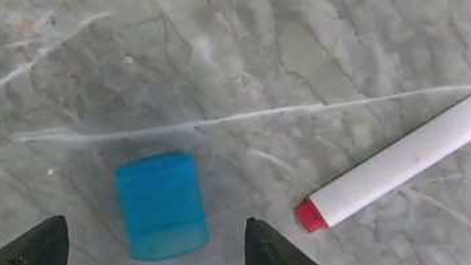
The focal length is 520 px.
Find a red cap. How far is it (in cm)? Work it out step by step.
Pixel: (308, 211)
Edges: (301, 203), (318, 230)
Size in pixels = √((318 - 301)² + (230 - 203)²) = 32 px
Actual size ≈ 1.1 cm
Distance from the camera = focal length × actual size / size in pixels = 520 × 1.1 / 32 = 17.9 cm
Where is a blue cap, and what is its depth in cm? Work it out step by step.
Pixel: (160, 185)
Edges: (123, 215), (200, 199)
Size in pixels = √((200 - 123)² + (215 - 199)²) = 79 px
Actual size ≈ 2.6 cm
Distance from the camera = focal length × actual size / size in pixels = 520 × 2.6 / 79 = 17.1 cm
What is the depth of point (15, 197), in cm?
17.1
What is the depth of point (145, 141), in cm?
16.9
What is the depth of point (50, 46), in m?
0.153
